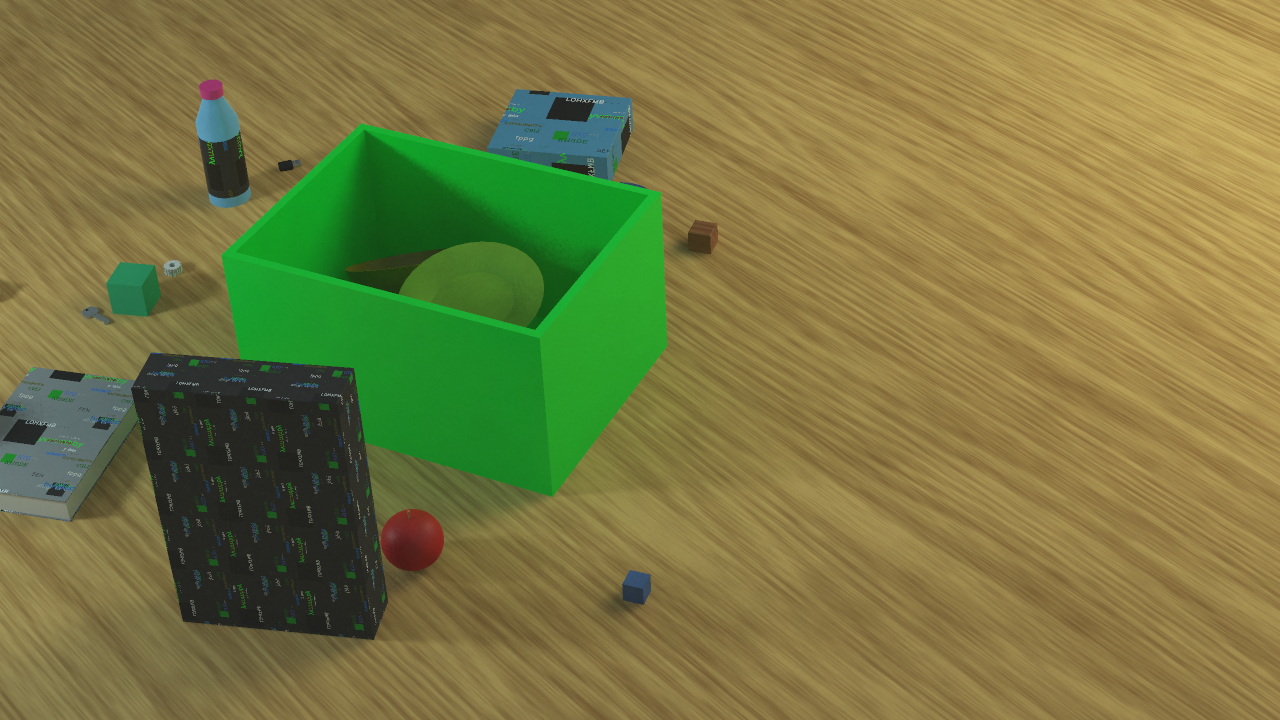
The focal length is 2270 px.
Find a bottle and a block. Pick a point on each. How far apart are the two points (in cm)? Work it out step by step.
Bottle: pixel (221, 148), depth ≈ 294.7 cm
Block: pixel (636, 587), depth ≈ 235.8 cm
Offset in the image plane ≈ 74.3 cm
Depth offset = 294.7 - 235.8 = 58.9 cm
Distance = √(offset in the image plane² + depth offset²) = √(74.3² + 58.9²) = 94.8 cm
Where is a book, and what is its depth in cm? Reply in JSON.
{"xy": [60, 439], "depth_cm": 258.0}
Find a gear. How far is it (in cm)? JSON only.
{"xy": [173, 268], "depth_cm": 287.6}
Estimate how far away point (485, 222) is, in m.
2.724
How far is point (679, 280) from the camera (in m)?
2.830
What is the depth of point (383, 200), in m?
2.778
